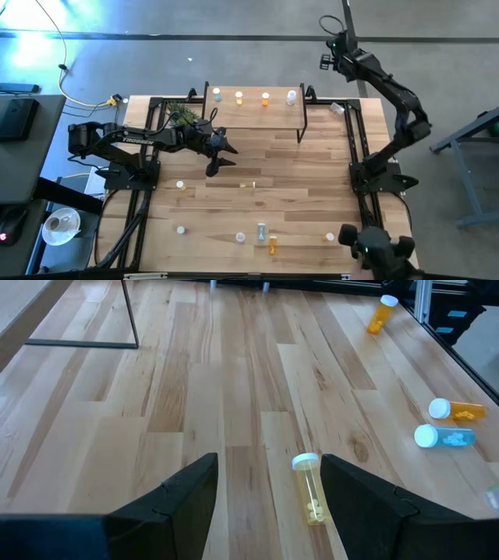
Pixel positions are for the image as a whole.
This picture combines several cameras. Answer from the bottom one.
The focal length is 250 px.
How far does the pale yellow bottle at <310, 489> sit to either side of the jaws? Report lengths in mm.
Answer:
Right 48 millimetres
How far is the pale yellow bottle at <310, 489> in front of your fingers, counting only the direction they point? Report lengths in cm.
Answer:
11.4 centimetres
